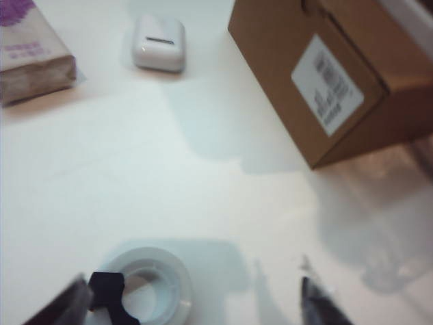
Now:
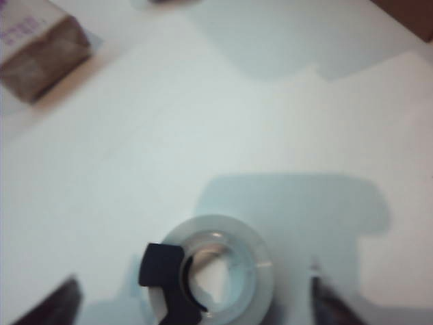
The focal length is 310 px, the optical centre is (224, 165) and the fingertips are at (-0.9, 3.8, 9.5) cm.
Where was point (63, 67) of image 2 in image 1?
[46, 88]
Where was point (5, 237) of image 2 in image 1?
out of view
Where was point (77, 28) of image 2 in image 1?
[72, 65]
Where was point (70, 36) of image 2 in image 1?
[64, 69]
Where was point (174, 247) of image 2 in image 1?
[116, 274]
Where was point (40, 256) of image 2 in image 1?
out of view
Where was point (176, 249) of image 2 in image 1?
[117, 275]
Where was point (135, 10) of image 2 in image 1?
[122, 67]
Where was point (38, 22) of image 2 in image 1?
[43, 50]
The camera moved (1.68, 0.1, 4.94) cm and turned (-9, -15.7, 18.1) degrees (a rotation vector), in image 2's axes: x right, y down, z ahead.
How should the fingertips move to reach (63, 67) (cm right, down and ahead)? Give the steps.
Match in image 1: (46, 88)
Lens distortion: small
Corrected for the turn = (46, 88) rotated by (9, 15.7, -18.1) degrees = (120, 90)
Disparity in x = 120 − 63 = 57 px
Pixels from centre = 120 − 224 = -104 px
Depth = (focal length × move right − pixels from centre × move ahead) / disparity = (310 × 1.68 − (-104) × 4.94) / 57 = (520.8 − (-513.76)) / 57 = 1034.56 / 57 = 18.2 cm
Right of the camera = (x − centre x) × depth / focal length = (63 − 224) × 18.2 / 310 = -9.5 cm
Down from the camera = (y − centre y) × depth / focal length = (67 − 165) × 18.2 / 310 = -5.8 cm
Offset = (right, down, depth) − fingertips = (-9.5, -5.8, 18.2) − (-0.9, 3.8, 9.5) = (-8.6, -9.6, 8.7) cm
Is that point where the fingertips would close? no
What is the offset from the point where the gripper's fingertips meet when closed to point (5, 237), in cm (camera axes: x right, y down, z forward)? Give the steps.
Match in image 1: out of view, so can't triangulate
Estimated depth ≈ 15.0 cm
Right of the camera = (x − centre x) × depth / focal length = (5 − 224) × 15.0 / 310 = -10.6 cm
Down from the camera = (y − centre y) × depth / focal length = (237 − 165) × 15.0 / 310 = 3.5 cm
Offset = (right, down, depth) − fingertips = (-10.6, 3.5, 15.0) − (-0.9, 3.8, 9.5) = (-9.7, -0.3, 5.5) cm
Is that point where the fingertips would close? no
